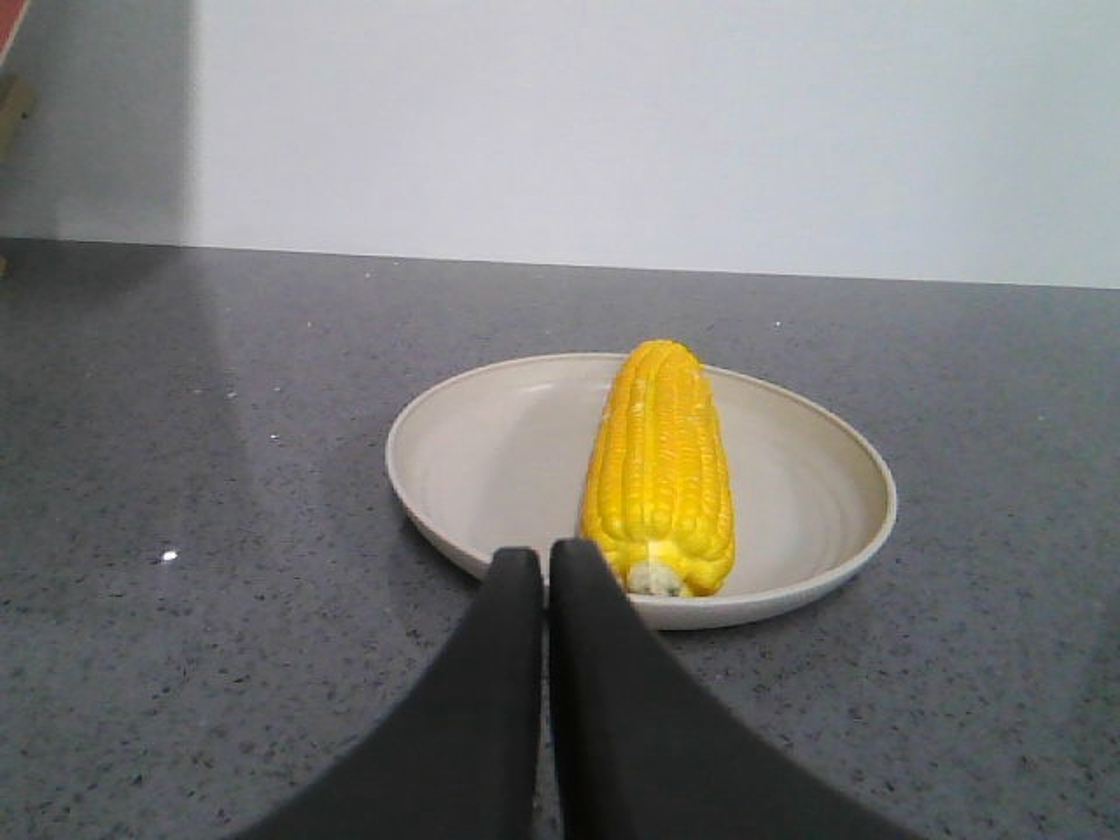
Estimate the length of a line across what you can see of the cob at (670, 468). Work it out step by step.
Real size ≈ 4.8 cm
Endpoints: (588, 468), (728, 468)
Size in the image = 728 - 588 = 140 px
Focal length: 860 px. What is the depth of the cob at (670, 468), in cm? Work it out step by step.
Depth = focal length * real size / size in the image = 860 * 4.8 / 140 = 29.5 cm
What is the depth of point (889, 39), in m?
0.587
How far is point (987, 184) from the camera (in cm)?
62.6
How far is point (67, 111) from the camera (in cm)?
61.6
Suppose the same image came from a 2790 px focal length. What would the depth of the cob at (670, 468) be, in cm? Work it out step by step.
Depth = focal length * real size / size in the image = 2790 * 4.8 / 140 = 95.7 cm
